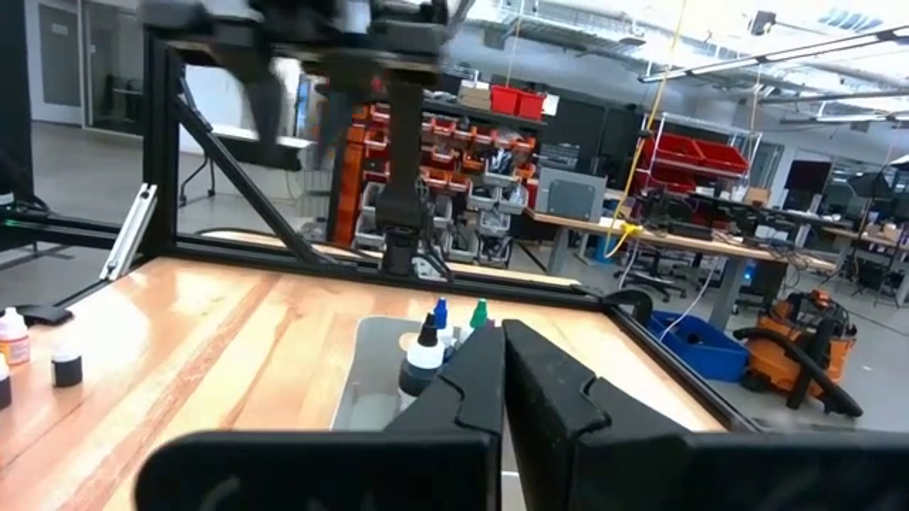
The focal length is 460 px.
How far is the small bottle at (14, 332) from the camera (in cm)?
38.6
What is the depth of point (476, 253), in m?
2.387
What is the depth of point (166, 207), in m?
0.668
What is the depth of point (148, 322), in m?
0.497
